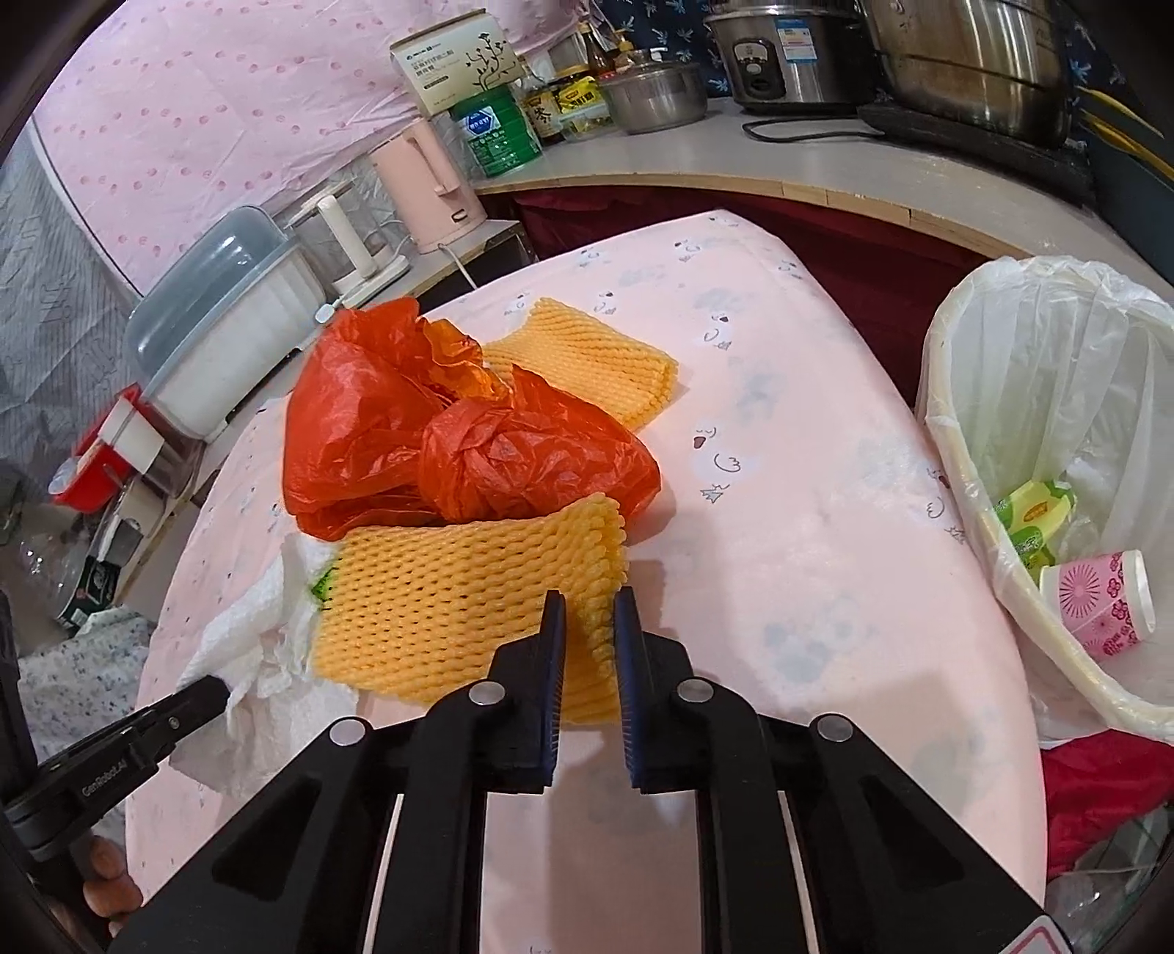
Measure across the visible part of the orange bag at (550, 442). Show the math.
Real size ~ 8.1 cm
Edges: (422, 445), (639, 440)
Size in pixels = sqrt((639 - 422)**2 + (445 - 440)**2) = 217 px
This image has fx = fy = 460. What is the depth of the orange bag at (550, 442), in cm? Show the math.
Distance from the camera = focal length * real size / size in pixels = 460 * 8.1 / 217 = 17.2 cm
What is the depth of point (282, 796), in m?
0.047
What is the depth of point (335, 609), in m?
0.159
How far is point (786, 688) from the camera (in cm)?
12.1
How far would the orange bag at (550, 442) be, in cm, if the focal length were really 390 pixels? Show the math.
Distance from the camera = focal length * real size / size in pixels = 390 * 8.1 / 217 = 14.6 cm
